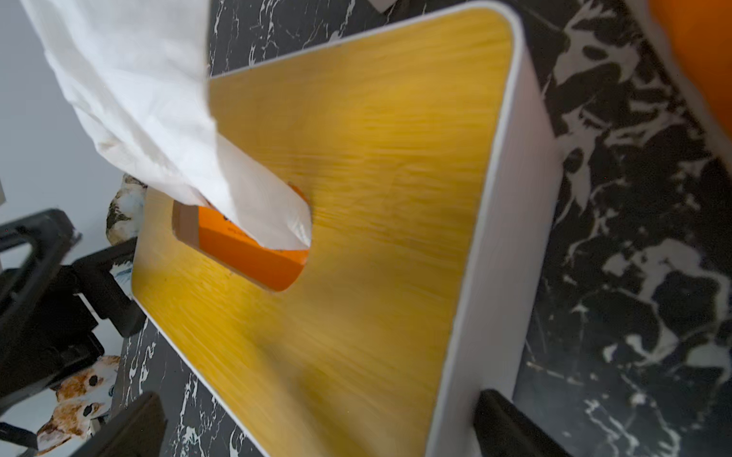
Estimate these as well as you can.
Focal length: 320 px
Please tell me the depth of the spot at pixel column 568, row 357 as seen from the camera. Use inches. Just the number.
5.7
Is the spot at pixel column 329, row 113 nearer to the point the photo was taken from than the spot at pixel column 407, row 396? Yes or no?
No.
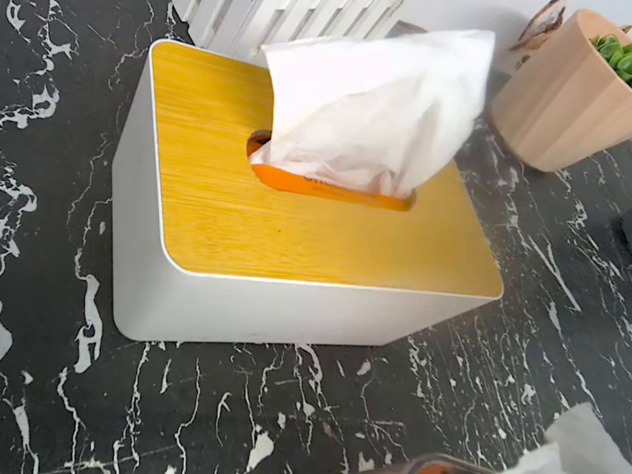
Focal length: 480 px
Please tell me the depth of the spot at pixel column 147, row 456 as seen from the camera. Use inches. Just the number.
9.2
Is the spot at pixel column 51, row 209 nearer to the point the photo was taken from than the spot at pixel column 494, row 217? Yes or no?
Yes.
